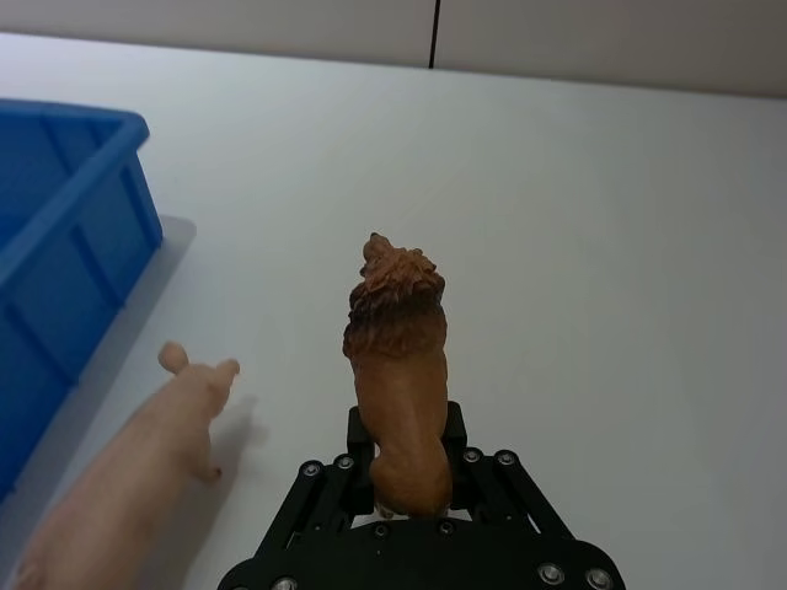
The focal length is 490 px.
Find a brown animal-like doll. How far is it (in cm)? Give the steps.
Position in the image: (395, 334)
Opposite edges: (354, 376), (446, 374)
Size in pixels = √((446 − 354)² + (376 − 374)²) = 92 px
Physical size ≈ 2.8 cm
Depth = focal length × physical size ÷ size in pixels = 490 × 2.8 ÷ 92 = 14.9 cm
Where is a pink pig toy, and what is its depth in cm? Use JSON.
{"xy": [94, 541], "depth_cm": 13.2}
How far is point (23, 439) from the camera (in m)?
0.188
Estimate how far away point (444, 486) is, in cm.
13.8
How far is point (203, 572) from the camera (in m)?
0.169
